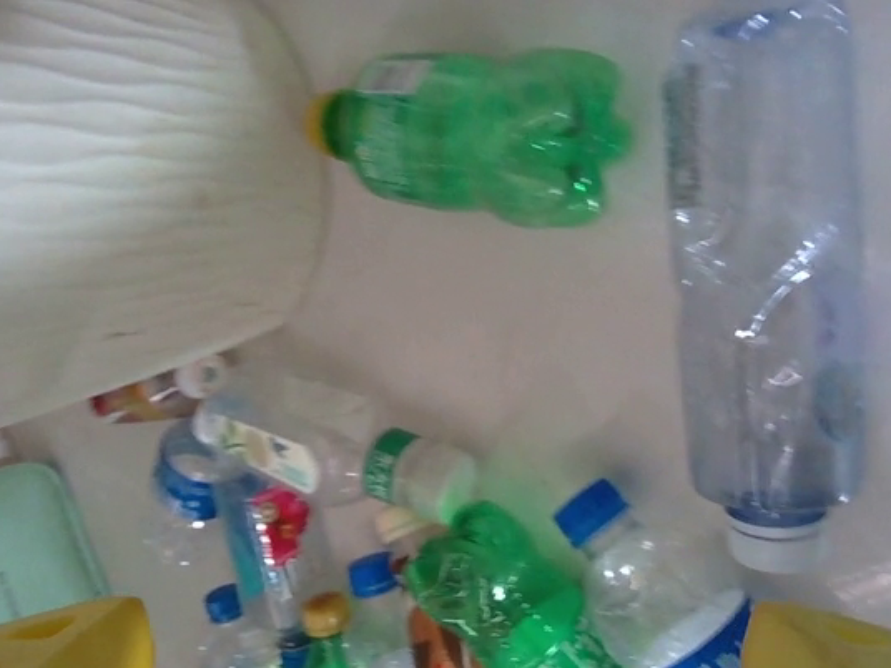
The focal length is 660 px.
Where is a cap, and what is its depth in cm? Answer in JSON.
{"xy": [599, 505], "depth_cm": 27.5}
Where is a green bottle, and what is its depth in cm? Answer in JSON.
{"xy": [451, 132], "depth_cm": 23.6}
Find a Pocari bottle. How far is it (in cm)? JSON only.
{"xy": [665, 602], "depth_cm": 25.6}
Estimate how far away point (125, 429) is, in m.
0.605
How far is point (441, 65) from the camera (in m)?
0.243
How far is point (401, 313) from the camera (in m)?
0.354
